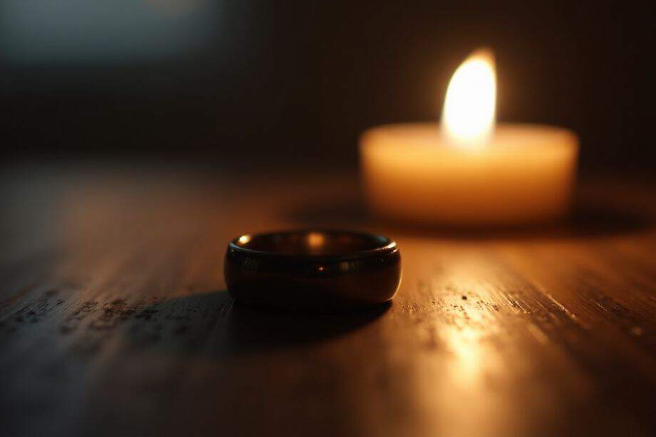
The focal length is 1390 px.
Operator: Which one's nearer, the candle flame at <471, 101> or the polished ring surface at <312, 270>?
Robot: the polished ring surface
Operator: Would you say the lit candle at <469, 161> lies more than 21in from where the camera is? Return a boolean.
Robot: false
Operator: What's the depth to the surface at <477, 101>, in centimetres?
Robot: 24.8cm
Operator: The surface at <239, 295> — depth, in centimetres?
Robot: 18.0cm
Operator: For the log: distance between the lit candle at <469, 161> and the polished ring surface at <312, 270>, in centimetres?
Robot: 6.8cm
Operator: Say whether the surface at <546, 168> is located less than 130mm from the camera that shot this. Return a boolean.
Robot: false
